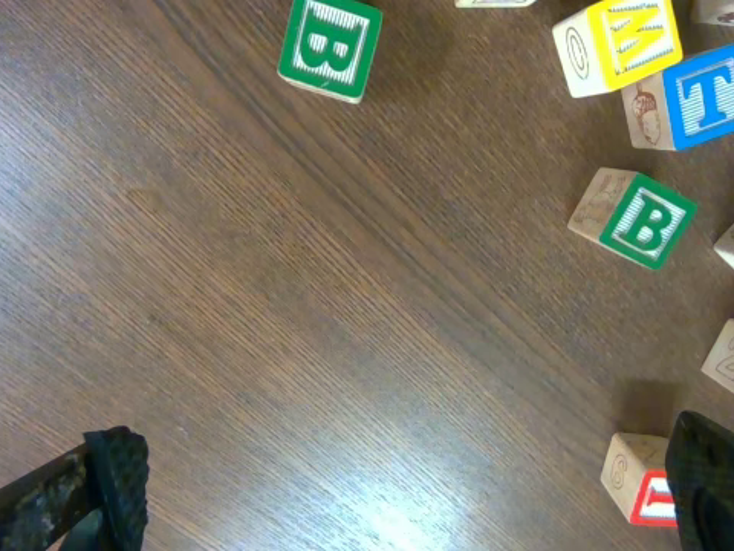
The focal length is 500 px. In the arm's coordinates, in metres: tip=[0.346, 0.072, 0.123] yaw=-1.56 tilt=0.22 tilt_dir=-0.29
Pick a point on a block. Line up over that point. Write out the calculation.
Block: pixel (335, 25)
Going straight down, the gripper lands at: (370, 278)
Gap right in the picture ≈ -0.012 m
Gap up in the picture ≈ 0.097 m
Picture right, in the arm's axes = (cos(yaw), sin(yaw)) = (cos(-1.56), sin(-1.56)) = (0.011, -1.000)
Picture up, in the arm's axes = (-sin(yaw), cos(yaw)) = (1.000, 0.011)
Move = gap right × picture right + gap up × picture up = -0.012 × (0.011, -1.000) + 0.097 × (1.000, 0.011) = (0.097, 0.013) m
New position = tip + move = (0.346, 0.072) + (0.097, 0.013) = (0.443, 0.085) m
Length of the move = √(0.097² + 0.013²) = 0.098 m
Lined up already (within 0.02 m)? 0.098 ≥ 0.02, so no
